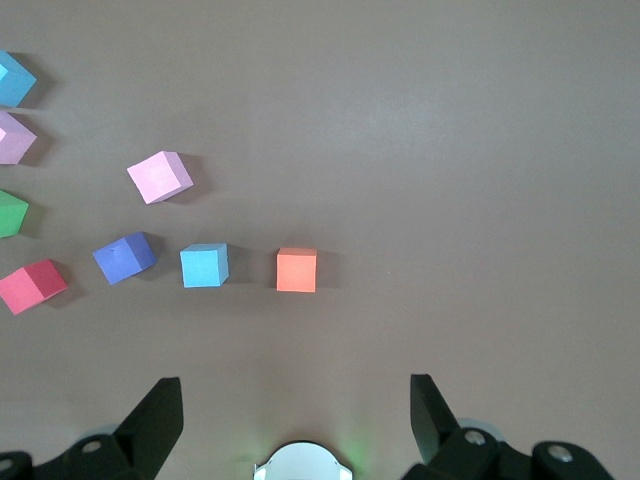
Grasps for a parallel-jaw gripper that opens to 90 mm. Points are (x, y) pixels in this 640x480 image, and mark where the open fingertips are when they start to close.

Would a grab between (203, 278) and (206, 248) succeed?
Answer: No

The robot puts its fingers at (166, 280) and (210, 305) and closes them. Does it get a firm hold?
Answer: No

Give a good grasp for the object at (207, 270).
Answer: [[203, 289], [207, 237]]

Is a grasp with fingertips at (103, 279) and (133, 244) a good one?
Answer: No

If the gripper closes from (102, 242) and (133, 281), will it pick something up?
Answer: Yes

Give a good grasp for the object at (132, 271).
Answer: [[116, 235], [138, 279]]

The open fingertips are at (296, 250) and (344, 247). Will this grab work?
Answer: No

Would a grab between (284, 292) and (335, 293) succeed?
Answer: No

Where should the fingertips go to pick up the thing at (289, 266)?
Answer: [[273, 267], [322, 269]]

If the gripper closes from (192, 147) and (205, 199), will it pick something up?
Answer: No

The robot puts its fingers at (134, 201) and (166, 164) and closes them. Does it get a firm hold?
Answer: No

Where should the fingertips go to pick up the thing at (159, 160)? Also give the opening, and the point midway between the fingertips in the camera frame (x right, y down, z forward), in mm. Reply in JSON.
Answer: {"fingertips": [[158, 204], [164, 148]], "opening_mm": 90, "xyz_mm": [-258, -104, 617]}

